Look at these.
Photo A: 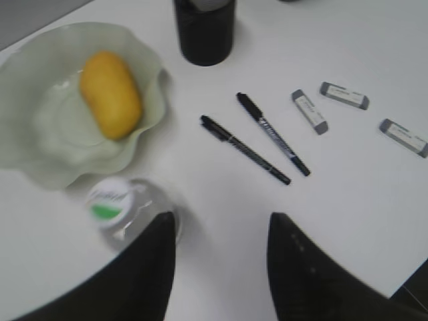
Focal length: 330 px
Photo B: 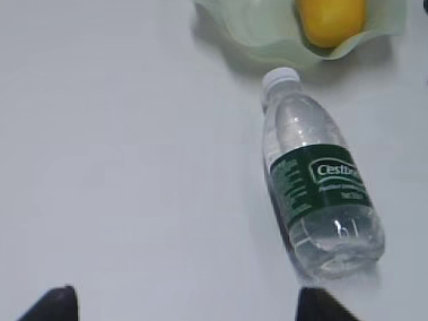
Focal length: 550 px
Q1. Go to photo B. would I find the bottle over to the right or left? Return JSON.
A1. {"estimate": "right"}

